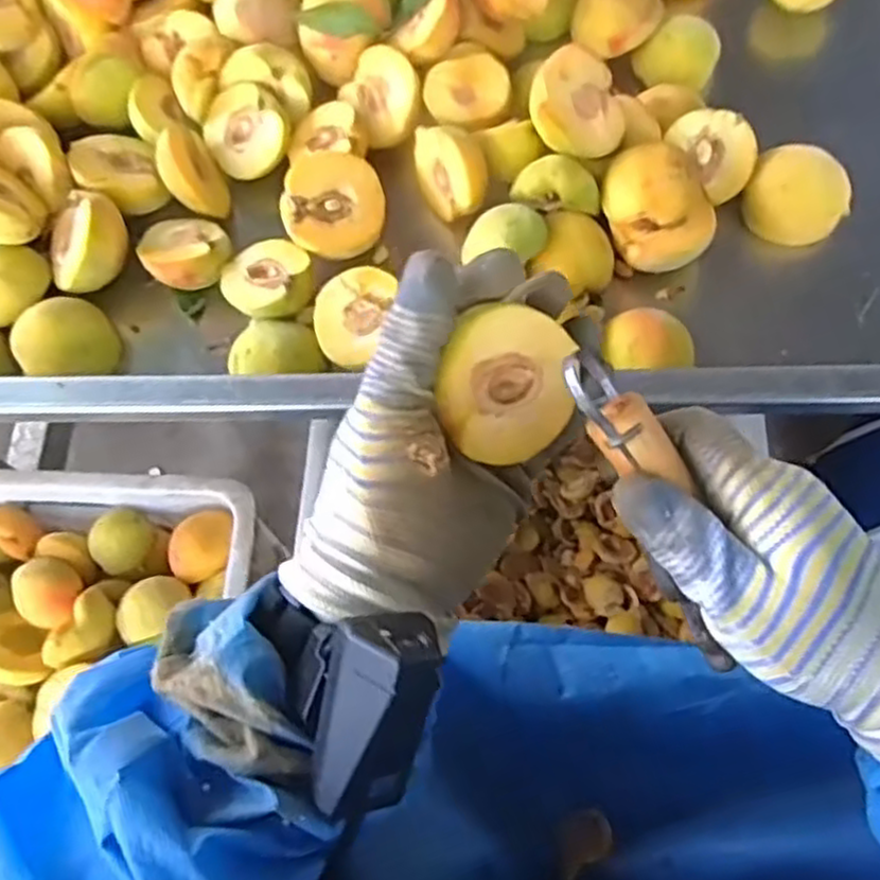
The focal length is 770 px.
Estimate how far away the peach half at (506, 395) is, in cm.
31.5
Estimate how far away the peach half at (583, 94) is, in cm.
48.0
